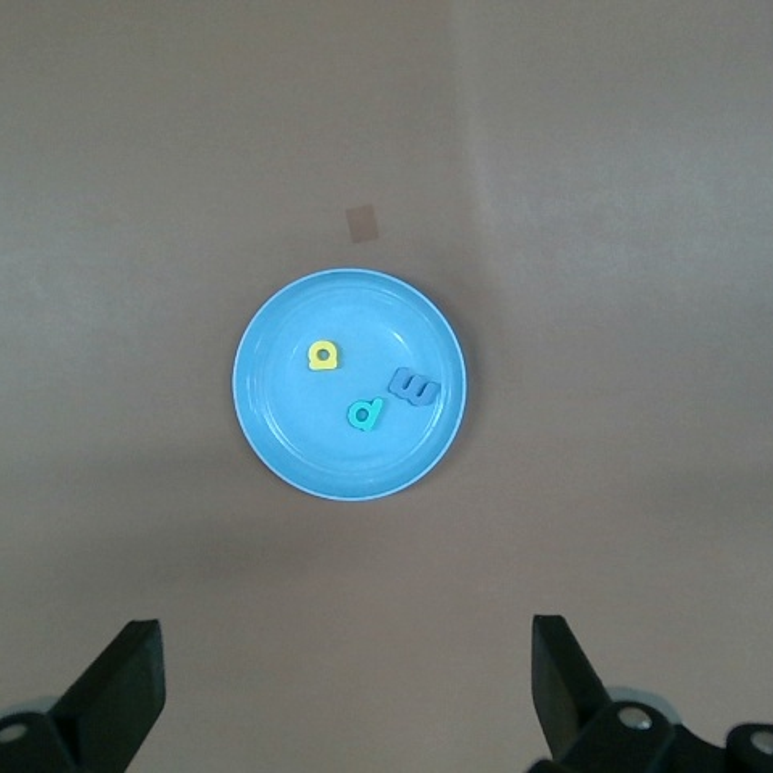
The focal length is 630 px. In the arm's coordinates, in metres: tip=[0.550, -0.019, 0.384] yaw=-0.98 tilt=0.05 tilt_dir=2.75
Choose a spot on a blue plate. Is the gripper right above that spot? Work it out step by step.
Blue plate: pixel (308, 422)
Going straight down, the gripper lands at: (398, 412)
Gap right in the picture: about -0.080 m
Gap up in the picture: about -0.008 m
Picture right, in the arm's axes = (cos(yaw), sin(yaw)) = (cos(-0.98), sin(-0.98)) = (0.557, -0.830)
Picture up, in the arm's axes = (-sin(yaw), cos(yaw)) = (0.830, 0.557)
Move = gap right * picture right + gap up * picture up = -0.080 * (0.557, -0.830) + (-0.008) * (0.830, 0.557) = (-0.051, 0.062) m
New position = tip + move = (0.550, -0.019) + (-0.051, 0.062) = (0.499, 0.043) m
Distance to move = sqrt((-0.051)^2 + 0.062^2) = 0.080 m
Lined up (within 0.02 m)? 0.080 >= 0.02, so no
